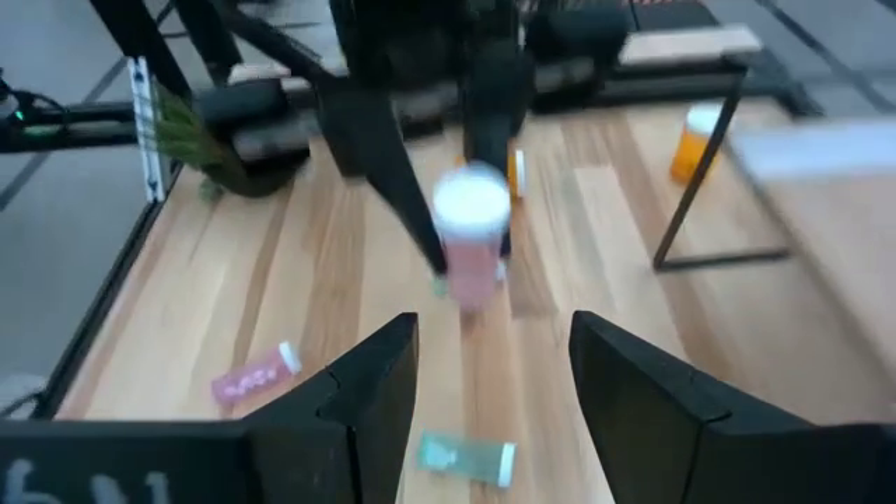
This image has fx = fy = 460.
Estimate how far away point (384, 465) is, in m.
0.075
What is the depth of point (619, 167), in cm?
48.5
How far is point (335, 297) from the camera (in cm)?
40.3
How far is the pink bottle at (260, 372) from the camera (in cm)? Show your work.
Actual span: about 6.8 cm
Opposite edges: (215, 398), (295, 354)
Apparent span = sqrt((295 - 215)^2 + (398 - 354)^2) = 91 px
Distance = focal length * actual span / apparent span = 460 * 6.8 / 91 = 34.4 cm
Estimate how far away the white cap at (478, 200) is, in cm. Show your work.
Actual span: about 2.5 cm
Opposite edges: (434, 200), (510, 200)
Apparent span = 510 - 434 = 76 px
Distance = focal length * actual span / apparent span = 460 * 2.5 / 76 = 15.1 cm
